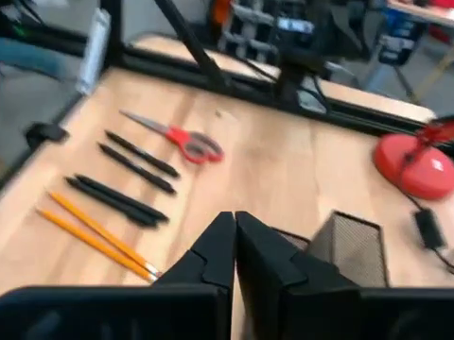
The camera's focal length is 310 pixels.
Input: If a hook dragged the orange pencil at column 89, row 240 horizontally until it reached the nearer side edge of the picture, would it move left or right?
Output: left
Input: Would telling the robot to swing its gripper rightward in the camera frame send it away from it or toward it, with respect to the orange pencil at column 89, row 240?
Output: away from it
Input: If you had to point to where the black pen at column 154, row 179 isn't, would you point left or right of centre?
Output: right
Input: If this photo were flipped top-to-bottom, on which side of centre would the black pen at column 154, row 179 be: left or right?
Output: left
